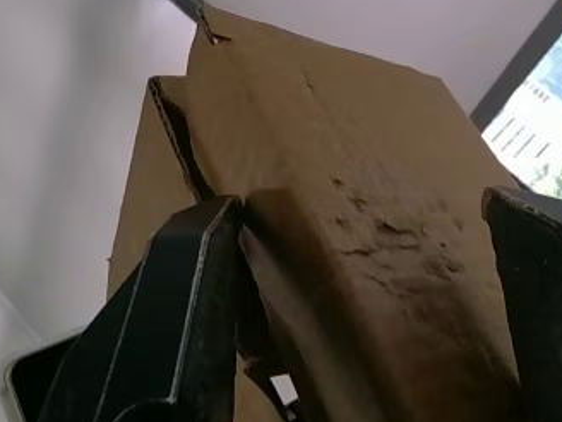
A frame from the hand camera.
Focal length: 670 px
For pixel x=465, y=220 versus pixel x=513, y=304, closer to the camera is pixel x=513, y=304.
For pixel x=377, y=232 versus pixel x=65, y=367, closer to the camera is pixel x=65, y=367.
For pixel x=326, y=139 versus pixel x=533, y=289, closer to the camera is pixel x=533, y=289.
A straight line from pixel x=465, y=220 to pixel x=377, y=232 would be 0.021 metres long.
The Euclidean distance from pixel x=143, y=191 to pixel x=326, y=139 measures 0.043 metres.
